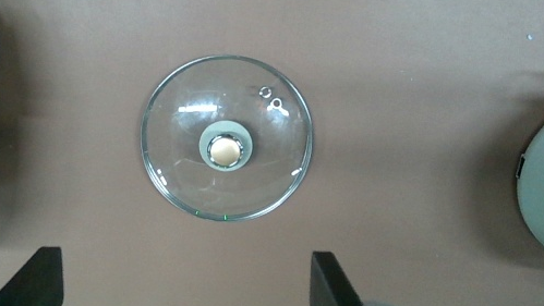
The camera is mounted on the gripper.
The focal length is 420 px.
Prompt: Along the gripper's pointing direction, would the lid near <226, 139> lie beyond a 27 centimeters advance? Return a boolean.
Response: True

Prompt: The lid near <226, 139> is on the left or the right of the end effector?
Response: Right, judging by the image.

